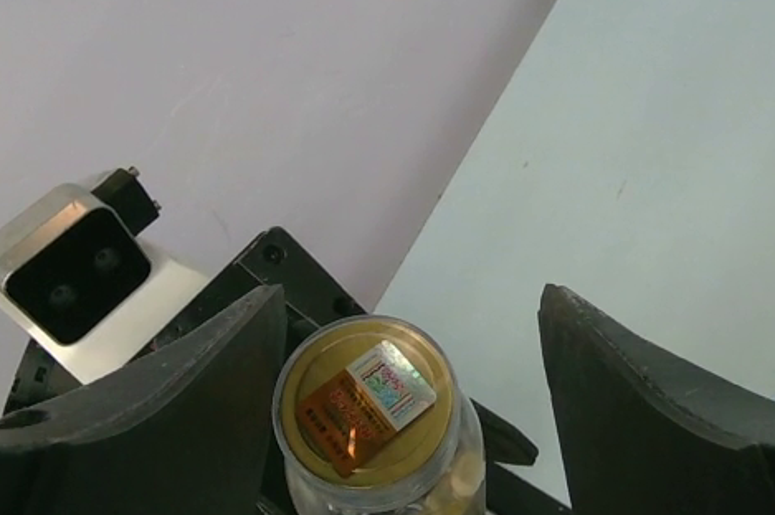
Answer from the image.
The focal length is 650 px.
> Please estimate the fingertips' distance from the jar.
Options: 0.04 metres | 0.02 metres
0.04 metres
